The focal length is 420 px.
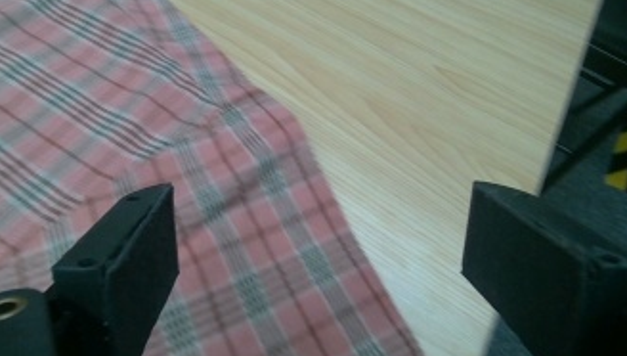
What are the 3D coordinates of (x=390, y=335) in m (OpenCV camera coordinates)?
(0.031, 0.065, 0.173)

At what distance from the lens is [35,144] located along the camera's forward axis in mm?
185

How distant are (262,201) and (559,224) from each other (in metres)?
0.14

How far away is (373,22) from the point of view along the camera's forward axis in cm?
28.4

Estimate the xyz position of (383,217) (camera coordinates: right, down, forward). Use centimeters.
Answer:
(3.3, 1.9, 20.3)

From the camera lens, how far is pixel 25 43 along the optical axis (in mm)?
217

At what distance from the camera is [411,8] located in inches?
11.77

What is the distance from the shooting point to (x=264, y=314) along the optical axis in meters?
0.17

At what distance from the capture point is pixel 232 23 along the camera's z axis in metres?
0.26

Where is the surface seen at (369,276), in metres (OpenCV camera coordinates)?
(0.024, 0.043, 0.185)

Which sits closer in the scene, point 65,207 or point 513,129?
point 65,207

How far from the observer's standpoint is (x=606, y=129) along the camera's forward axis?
2.953 feet

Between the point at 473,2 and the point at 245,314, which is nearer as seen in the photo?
the point at 245,314

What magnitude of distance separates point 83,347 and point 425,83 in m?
0.24

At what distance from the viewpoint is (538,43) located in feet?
0.99

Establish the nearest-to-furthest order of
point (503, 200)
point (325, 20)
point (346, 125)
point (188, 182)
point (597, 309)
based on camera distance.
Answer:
1. point (597, 309)
2. point (503, 200)
3. point (188, 182)
4. point (346, 125)
5. point (325, 20)

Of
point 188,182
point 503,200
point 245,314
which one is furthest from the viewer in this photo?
point 188,182

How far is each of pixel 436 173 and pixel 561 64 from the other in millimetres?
144

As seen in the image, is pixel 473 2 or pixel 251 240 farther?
pixel 473 2

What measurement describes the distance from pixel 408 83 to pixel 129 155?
0.544 feet

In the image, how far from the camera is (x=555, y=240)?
0.245 feet

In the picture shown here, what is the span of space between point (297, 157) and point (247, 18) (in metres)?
0.11

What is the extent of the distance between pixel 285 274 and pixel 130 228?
0.358ft
